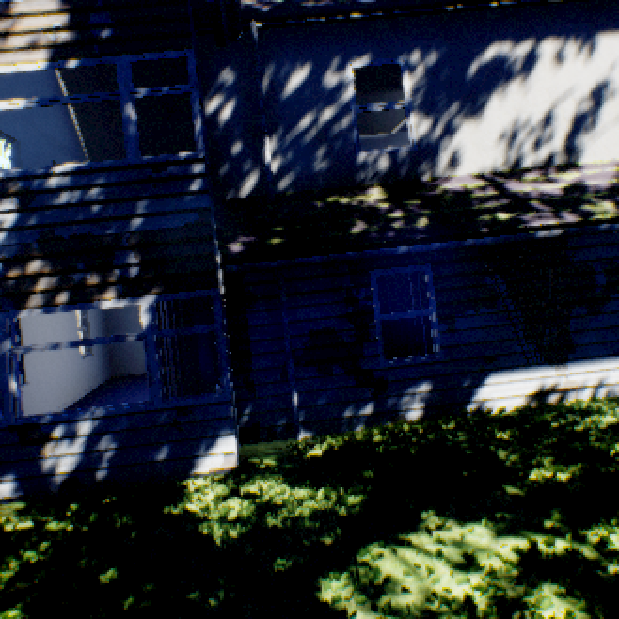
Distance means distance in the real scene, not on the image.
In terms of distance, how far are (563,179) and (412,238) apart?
3.03 meters

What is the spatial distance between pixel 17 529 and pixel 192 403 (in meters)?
2.61

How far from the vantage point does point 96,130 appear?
18.3 m

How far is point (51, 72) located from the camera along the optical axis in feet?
52.0

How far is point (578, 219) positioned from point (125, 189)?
6.66m

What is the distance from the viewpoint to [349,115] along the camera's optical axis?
32.2ft

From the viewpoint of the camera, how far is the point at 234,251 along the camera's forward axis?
8.65 m

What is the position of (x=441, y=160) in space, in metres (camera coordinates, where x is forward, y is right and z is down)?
(9.98, 2.20, -2.52)

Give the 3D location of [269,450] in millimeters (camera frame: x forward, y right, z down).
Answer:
(9791, -644, 2201)

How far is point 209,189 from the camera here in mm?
8990

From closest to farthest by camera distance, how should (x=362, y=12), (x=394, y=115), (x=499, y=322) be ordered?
(x=362, y=12) → (x=499, y=322) → (x=394, y=115)

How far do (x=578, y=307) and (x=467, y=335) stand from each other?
1.96 meters

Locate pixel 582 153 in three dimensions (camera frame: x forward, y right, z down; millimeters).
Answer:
(10182, 4621, -2679)

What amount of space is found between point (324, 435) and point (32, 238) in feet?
17.9

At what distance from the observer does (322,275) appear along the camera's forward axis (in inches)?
390

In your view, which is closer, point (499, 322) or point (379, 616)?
point (379, 616)

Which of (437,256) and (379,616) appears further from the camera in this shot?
(437,256)

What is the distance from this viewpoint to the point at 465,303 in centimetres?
1014

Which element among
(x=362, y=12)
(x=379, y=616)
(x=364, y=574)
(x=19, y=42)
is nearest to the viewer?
(x=379, y=616)

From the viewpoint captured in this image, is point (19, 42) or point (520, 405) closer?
point (19, 42)

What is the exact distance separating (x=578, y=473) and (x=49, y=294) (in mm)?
7268

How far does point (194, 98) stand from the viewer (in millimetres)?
8505

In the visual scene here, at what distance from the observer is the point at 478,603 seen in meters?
5.35
